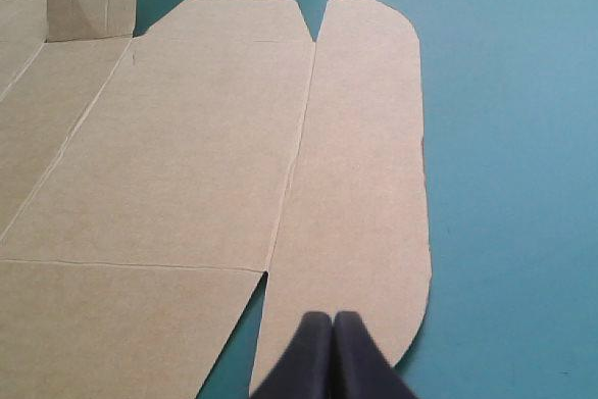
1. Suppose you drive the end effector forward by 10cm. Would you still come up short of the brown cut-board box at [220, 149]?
Yep
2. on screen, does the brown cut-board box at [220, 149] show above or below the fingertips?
Above
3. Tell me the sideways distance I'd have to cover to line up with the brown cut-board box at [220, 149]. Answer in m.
0.081m to the left
